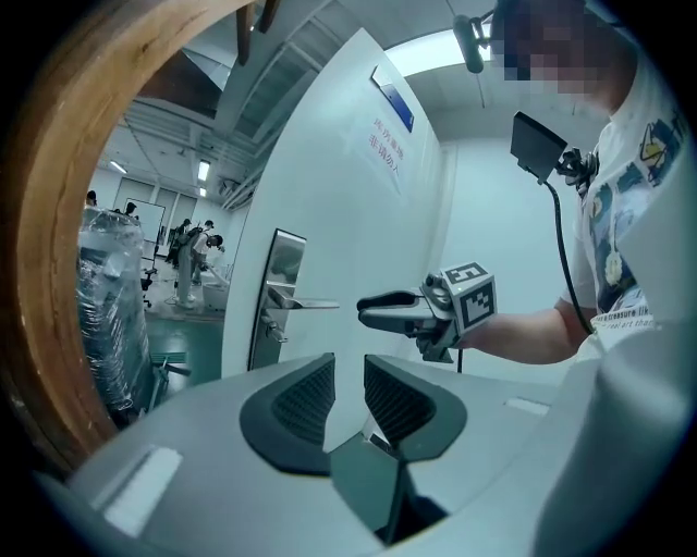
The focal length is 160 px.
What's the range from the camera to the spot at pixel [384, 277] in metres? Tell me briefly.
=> Estimated at 0.595 metres.
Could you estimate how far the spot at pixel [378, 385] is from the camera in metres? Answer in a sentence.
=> That's 0.080 metres.
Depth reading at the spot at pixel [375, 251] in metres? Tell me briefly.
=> 0.519 metres, roughly.
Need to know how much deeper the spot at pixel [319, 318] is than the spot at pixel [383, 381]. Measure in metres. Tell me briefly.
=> Approximately 0.344 metres.
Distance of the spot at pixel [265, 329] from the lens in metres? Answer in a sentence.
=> The camera is 0.311 metres from the spot at pixel [265, 329].
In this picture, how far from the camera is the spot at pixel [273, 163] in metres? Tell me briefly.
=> Somewhere near 0.256 metres.
